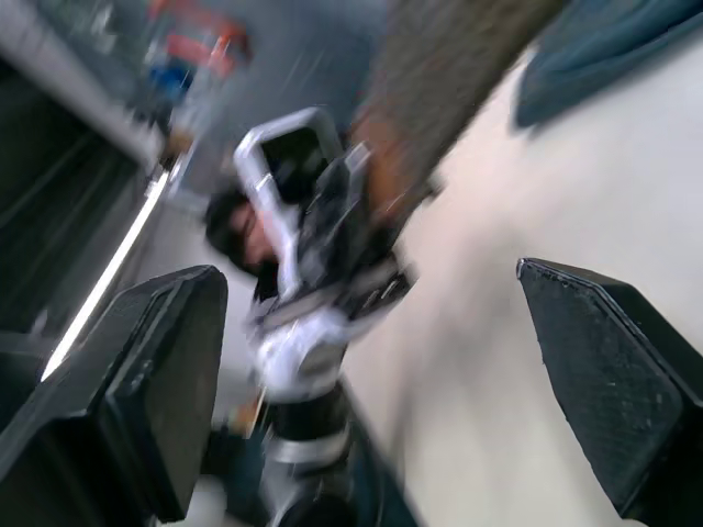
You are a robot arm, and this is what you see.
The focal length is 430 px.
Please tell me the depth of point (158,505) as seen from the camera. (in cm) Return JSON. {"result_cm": 6.5}
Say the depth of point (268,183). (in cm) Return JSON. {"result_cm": 23.3}
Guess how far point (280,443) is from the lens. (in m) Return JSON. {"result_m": 0.314}
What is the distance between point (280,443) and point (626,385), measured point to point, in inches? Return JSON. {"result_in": 11.4}
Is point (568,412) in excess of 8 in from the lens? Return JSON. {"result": false}
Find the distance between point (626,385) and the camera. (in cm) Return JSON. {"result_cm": 6.5}
